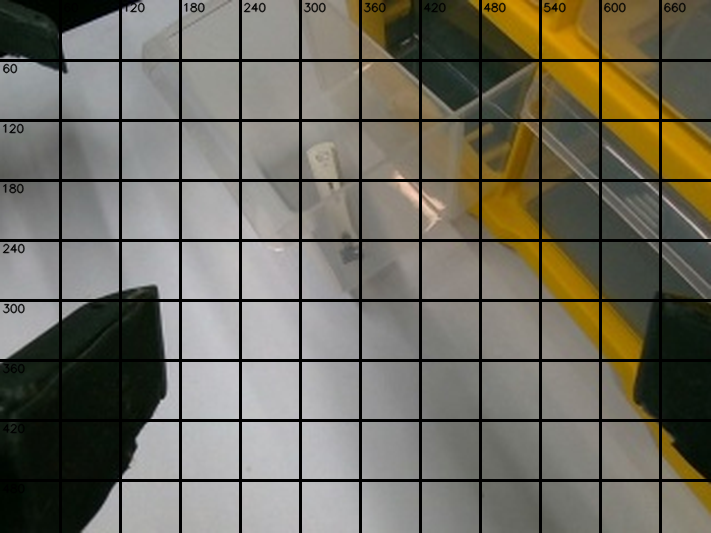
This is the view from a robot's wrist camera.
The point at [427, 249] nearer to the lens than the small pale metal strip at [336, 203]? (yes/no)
no
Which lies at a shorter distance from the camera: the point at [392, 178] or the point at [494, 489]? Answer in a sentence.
The point at [392, 178] is closer.
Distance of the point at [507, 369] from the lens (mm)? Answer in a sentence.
It's about 231 mm away.
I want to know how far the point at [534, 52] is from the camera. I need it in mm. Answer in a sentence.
That's 164 mm.
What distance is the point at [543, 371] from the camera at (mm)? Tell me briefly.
229 mm, roughly.
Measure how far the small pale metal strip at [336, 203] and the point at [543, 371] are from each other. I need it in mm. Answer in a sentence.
The distance is about 137 mm.
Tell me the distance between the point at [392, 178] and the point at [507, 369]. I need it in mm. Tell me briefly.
roughly 117 mm
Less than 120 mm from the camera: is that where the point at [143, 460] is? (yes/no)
no
